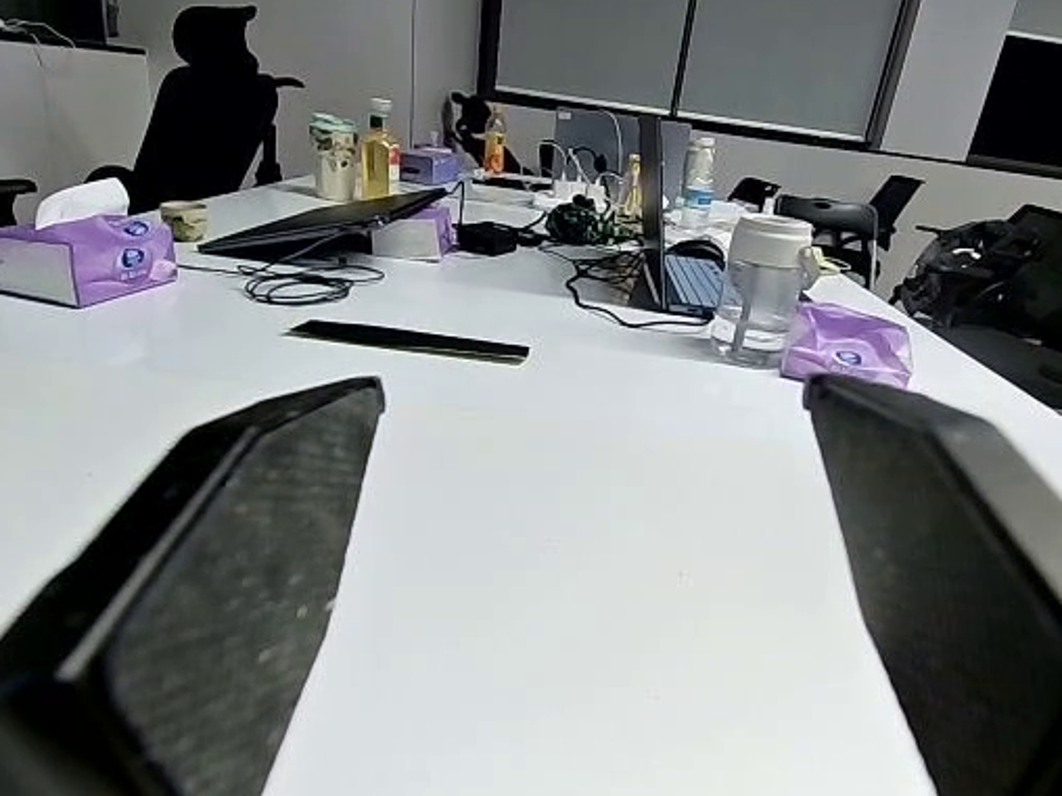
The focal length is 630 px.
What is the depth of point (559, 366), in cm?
59.2
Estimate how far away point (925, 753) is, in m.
0.07
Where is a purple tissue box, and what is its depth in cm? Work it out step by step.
Location: (78, 260)
Edge pixels: (77, 220), (88, 305)
Apparent size = √((88 − 77)² + (305 − 220)²) = 86 px
True size ≈ 7.8 cm
Distance = focal length × true size / apparent size = 630 × 7.8 / 86 = 57.1 cm
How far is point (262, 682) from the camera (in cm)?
6.8
